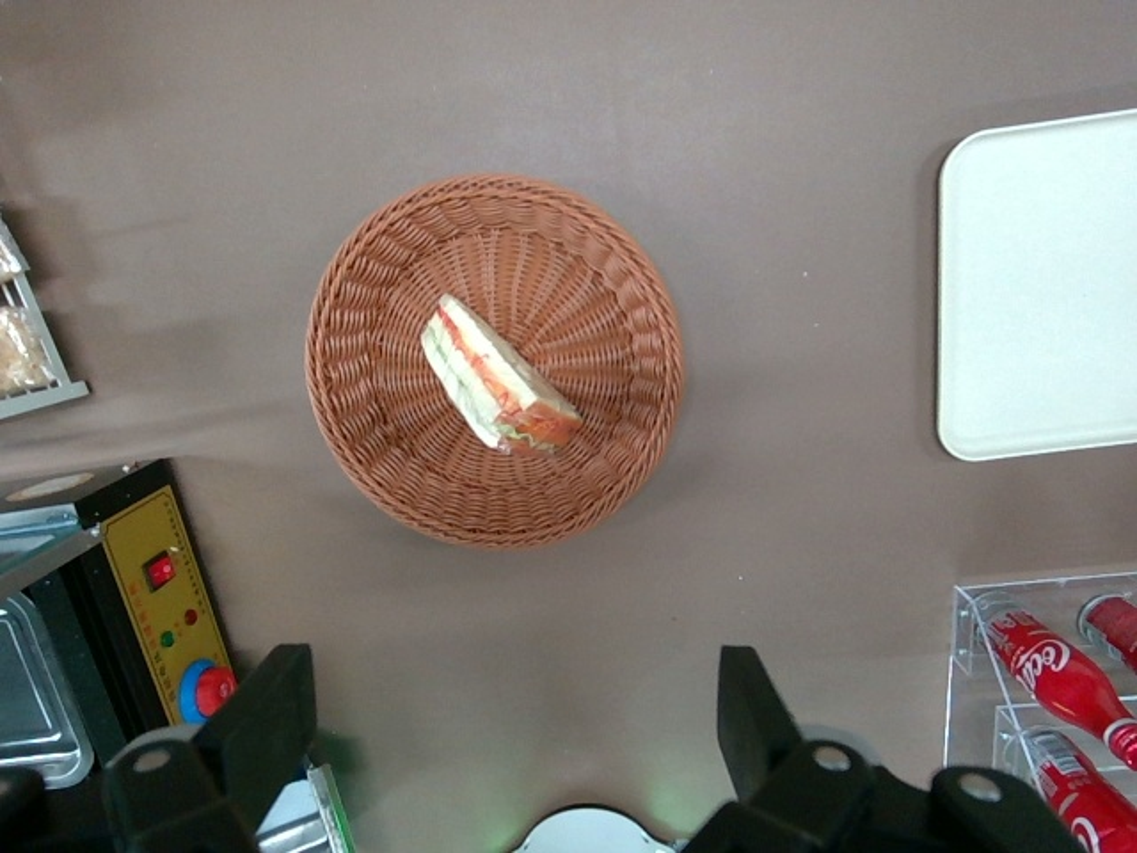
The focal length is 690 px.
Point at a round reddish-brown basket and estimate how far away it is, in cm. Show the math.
Position in the image: (373, 445)
Opposite edges: (306, 361), (683, 361)
Apparent span = 683 - 306 = 377 px
Real span ≈ 29.0 cm
Distance from the camera = focal length × real span / apparent span = 690 × 29.0 / 377 = 53.1 cm
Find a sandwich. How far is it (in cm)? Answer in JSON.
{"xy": [498, 377], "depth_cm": 48.1}
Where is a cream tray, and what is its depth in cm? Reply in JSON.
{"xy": [1047, 286], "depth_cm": 55.3}
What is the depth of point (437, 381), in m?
0.572
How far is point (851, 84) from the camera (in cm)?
51.8
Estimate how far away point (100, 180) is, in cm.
55.3
